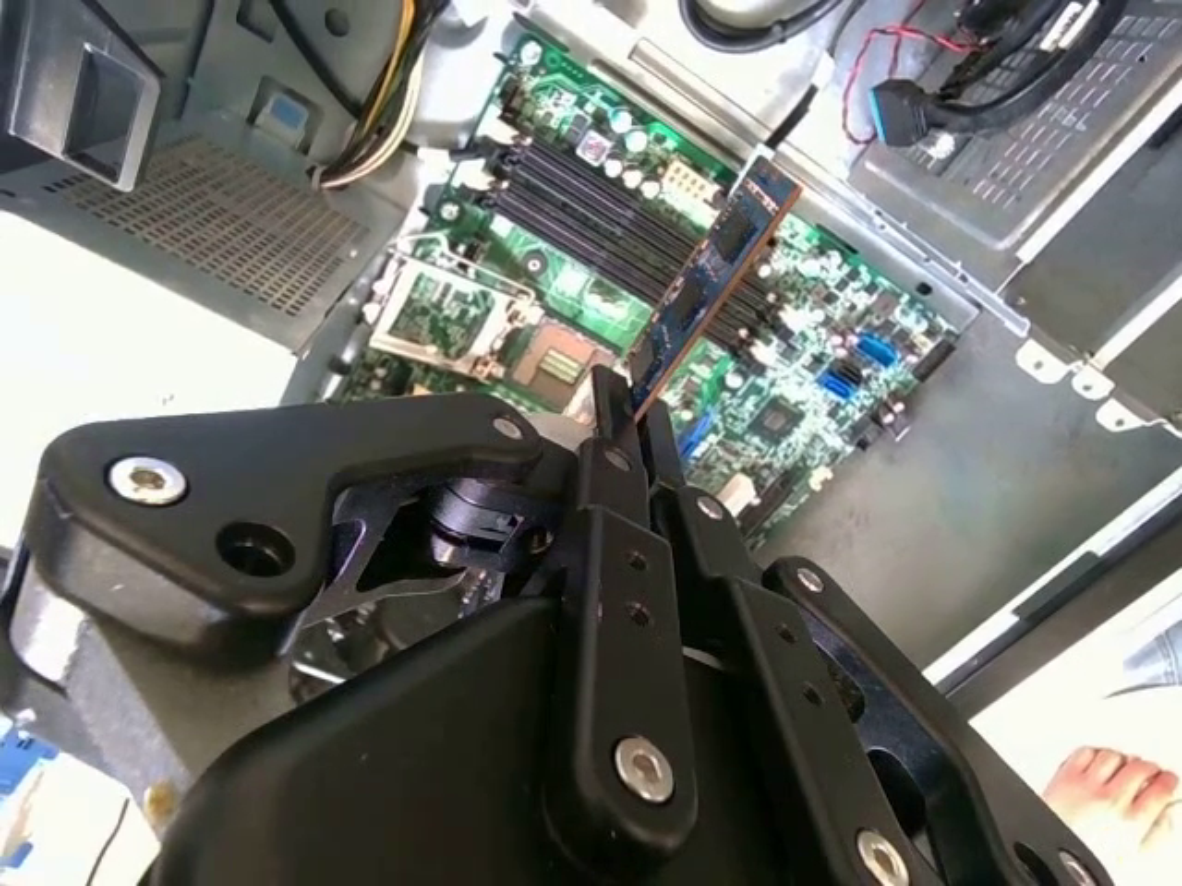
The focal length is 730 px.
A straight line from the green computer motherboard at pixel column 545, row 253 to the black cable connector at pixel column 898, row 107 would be 15.3 centimeters long.
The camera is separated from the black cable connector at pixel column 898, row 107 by 26.5 centimeters.
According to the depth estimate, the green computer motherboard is 33.0 centimeters from the camera.
